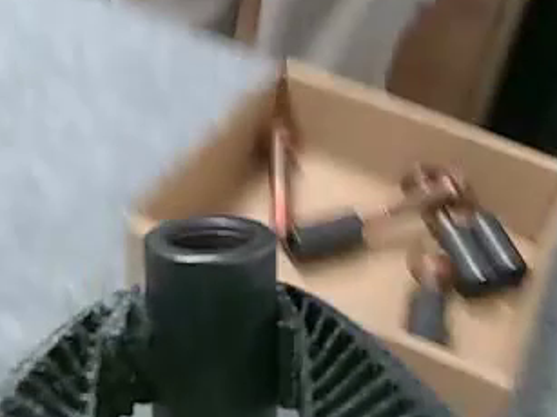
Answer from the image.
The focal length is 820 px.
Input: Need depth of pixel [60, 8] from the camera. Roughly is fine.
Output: Roughly 0.53m
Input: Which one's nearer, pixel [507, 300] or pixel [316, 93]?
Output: Pixel [507, 300]
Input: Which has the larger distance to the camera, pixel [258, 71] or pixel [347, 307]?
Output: Pixel [258, 71]
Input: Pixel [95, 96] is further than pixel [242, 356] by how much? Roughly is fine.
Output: Roughly 0.33m
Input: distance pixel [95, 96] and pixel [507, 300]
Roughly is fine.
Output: Roughly 0.24m
